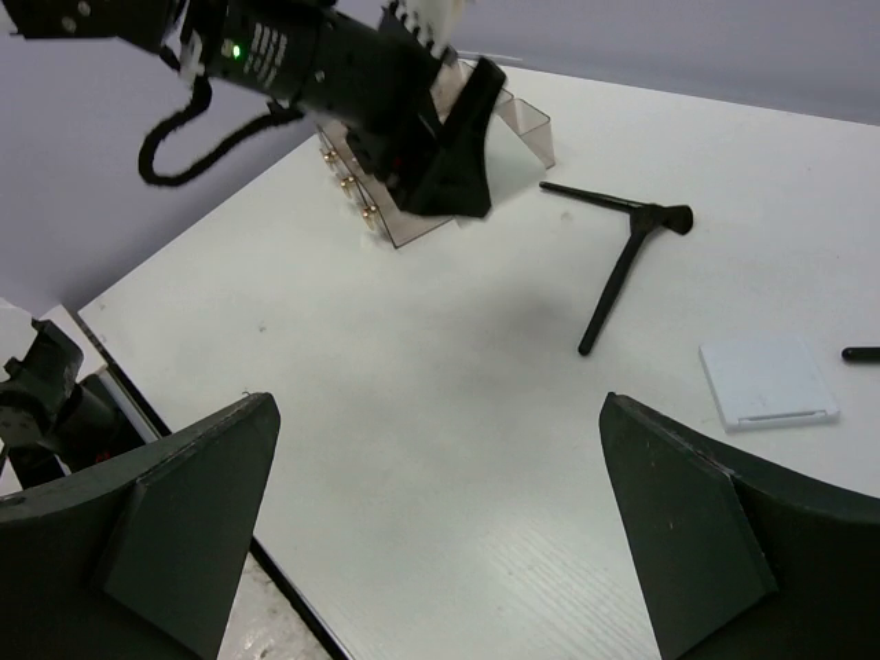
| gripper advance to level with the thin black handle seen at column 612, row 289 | 26.8cm |
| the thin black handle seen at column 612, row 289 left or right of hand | Right |
